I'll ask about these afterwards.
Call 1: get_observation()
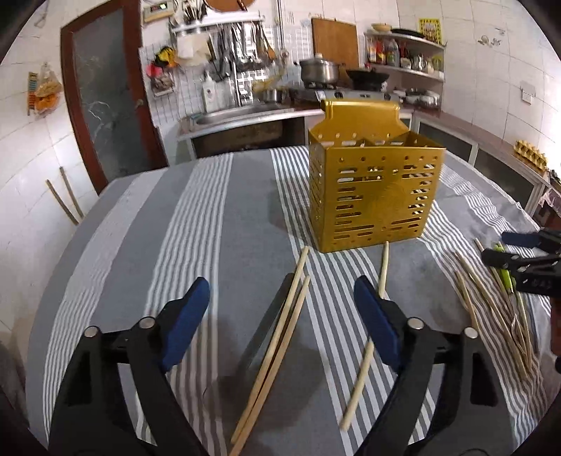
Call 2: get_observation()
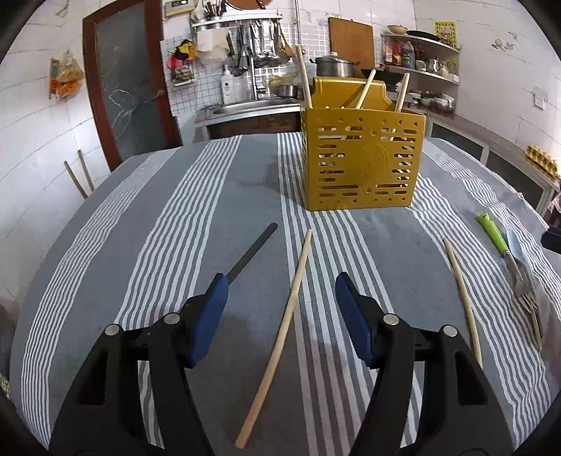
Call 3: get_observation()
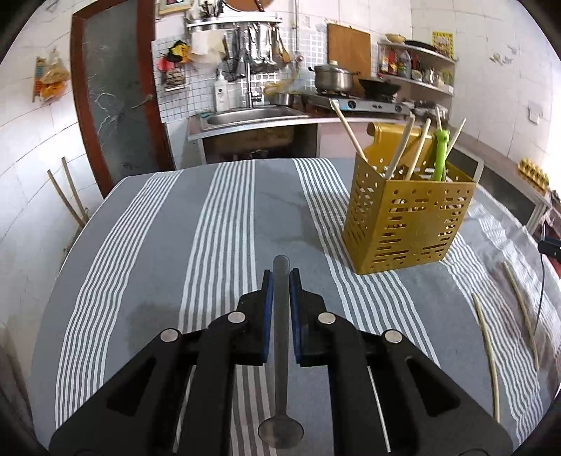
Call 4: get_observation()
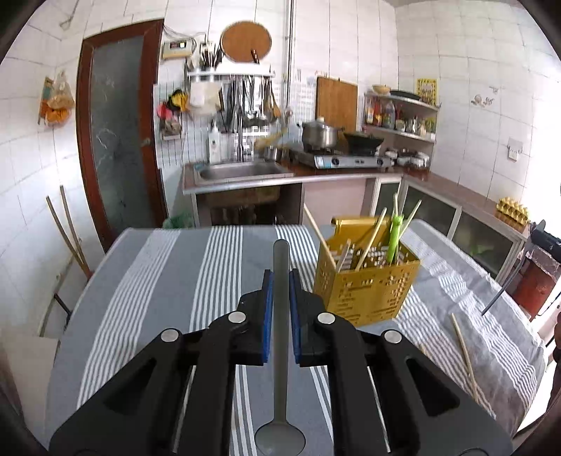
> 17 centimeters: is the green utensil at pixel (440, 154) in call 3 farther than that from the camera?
Yes.
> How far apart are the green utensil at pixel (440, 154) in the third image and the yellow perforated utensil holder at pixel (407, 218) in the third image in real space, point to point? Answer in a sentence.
It's about 12.0 centimeters.
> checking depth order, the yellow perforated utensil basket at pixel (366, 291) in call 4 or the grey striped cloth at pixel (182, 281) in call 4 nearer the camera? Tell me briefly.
Looks like the yellow perforated utensil basket.
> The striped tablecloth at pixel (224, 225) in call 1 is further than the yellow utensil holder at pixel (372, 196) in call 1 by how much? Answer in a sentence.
The striped tablecloth at pixel (224, 225) in call 1 sits 8.6 centimeters further back.
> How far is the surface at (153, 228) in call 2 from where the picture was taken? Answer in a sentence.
It's roughly 26.0 centimeters from the lens.
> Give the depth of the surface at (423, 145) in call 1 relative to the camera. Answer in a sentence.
Its depth is about 21.7 centimeters.
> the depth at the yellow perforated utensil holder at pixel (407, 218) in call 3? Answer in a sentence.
The depth is 20.2 centimeters.
